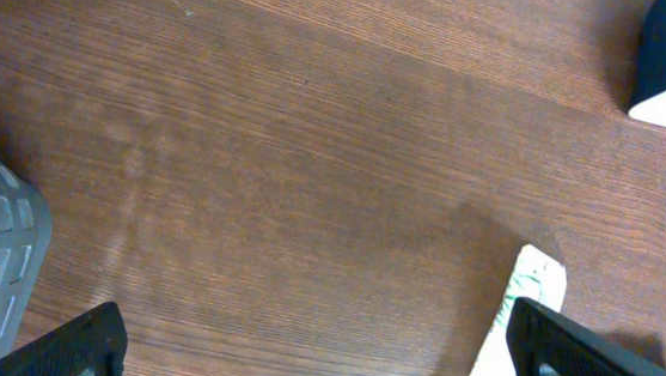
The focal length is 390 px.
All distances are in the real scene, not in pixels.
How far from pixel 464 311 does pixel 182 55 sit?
300 millimetres

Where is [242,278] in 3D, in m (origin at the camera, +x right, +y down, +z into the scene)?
(-0.068, 0.068, 0.290)

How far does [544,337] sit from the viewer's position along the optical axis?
8.3 cm

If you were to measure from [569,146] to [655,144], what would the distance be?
8.5 centimetres

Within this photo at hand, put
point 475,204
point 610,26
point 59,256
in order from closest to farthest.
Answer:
point 59,256
point 475,204
point 610,26

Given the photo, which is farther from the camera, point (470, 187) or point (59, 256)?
point (470, 187)

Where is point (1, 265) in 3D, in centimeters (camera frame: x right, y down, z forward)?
(-18.0, 4.2, 20.3)

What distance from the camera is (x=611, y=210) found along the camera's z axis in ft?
1.118

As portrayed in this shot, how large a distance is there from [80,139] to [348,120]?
0.202 metres

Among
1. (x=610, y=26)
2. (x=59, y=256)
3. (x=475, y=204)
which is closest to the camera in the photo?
(x=59, y=256)

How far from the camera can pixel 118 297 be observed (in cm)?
27.6

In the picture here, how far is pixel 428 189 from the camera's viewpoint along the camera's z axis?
1.038 feet

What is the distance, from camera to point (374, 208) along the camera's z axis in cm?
30.9

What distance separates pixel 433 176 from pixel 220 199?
0.169m

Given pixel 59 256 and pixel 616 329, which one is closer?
pixel 59 256

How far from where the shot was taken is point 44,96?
0.904ft

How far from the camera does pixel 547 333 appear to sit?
0.083 meters

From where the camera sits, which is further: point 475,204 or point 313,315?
point 475,204

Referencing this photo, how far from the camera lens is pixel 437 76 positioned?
32.4 cm

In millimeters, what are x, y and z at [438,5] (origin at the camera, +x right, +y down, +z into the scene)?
(89, -154, 328)

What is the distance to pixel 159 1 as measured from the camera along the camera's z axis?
0.960 ft

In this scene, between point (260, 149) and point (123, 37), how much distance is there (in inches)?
5.25

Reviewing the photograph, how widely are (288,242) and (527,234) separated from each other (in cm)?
19.8
